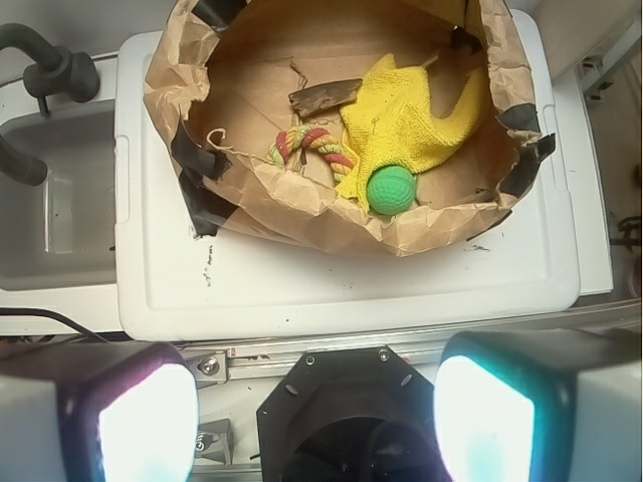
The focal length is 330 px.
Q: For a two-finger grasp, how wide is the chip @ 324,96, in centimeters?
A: 2.1 cm
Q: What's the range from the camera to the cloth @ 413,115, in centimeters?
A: 25.1 cm
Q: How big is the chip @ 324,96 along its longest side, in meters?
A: 0.063 m
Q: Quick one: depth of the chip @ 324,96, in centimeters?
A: 27.5 cm
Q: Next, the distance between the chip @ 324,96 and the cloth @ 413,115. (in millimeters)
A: 76 mm
